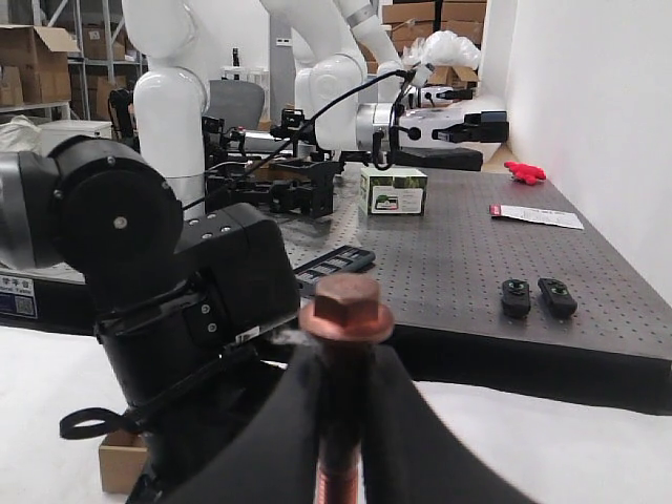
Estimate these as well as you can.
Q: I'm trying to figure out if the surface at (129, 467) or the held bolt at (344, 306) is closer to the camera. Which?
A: held bolt at (344, 306)
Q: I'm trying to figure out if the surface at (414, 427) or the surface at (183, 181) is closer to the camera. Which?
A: surface at (414, 427)
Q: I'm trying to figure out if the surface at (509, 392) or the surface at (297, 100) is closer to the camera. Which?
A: surface at (509, 392)
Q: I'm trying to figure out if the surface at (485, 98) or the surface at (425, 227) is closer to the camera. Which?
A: surface at (425, 227)
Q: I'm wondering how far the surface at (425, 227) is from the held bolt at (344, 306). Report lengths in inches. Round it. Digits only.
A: 42
